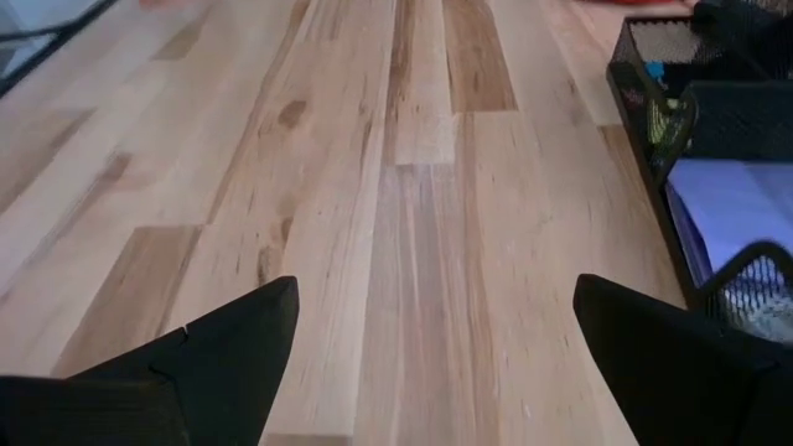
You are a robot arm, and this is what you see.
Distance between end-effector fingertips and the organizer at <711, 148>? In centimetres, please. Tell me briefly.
17.4 cm from the fingertips.

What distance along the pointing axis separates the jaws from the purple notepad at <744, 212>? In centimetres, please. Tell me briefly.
7.3 cm in the pointing direction.

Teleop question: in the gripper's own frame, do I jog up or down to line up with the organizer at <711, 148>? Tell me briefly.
Move up.

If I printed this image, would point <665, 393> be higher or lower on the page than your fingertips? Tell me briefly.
Point <665, 393> is lower in the image.

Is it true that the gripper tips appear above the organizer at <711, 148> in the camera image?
No.

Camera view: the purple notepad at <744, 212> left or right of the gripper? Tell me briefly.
Right!

